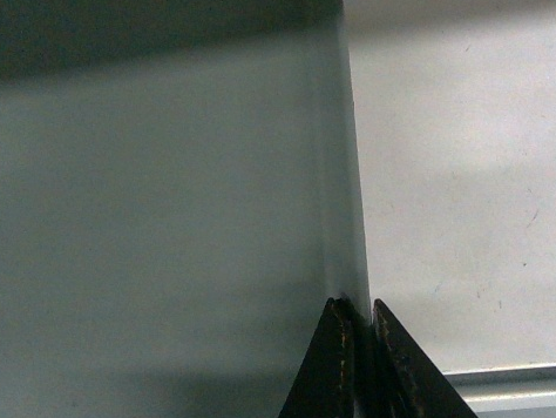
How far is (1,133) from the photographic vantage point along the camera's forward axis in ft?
0.46

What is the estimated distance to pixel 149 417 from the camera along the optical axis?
0.11 meters

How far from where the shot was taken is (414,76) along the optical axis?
16.4 cm

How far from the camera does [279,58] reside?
0.431 ft

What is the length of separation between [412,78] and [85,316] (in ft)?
0.42

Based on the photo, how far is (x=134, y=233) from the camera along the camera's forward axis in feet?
0.40

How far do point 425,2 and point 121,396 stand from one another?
16.7 centimetres

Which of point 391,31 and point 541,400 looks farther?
point 391,31

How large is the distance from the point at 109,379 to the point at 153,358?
0.038 feet

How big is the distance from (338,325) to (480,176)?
0.309 feet

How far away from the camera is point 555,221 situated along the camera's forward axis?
0.480ft

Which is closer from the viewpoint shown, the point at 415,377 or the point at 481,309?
the point at 415,377

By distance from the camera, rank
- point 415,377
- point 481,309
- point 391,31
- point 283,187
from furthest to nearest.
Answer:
point 391,31, point 481,309, point 283,187, point 415,377

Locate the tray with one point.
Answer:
(127, 222)

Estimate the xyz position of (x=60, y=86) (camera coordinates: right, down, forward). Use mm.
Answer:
(-62, -35, 140)

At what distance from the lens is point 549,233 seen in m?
0.14

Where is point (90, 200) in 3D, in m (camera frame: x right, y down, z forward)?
(-0.049, -0.002, 0.127)

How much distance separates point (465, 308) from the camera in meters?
0.14
